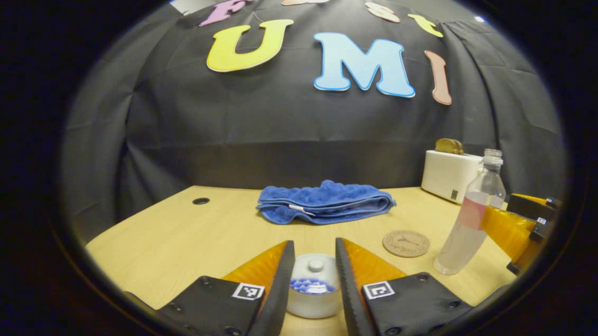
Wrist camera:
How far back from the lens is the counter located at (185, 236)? 26.9 cm
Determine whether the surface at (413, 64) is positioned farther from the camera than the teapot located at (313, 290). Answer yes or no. yes
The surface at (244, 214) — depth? 41.2 cm
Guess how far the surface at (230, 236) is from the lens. 30.2 cm
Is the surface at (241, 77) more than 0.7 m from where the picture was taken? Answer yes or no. no
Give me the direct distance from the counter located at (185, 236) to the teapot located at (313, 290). 31.7 cm
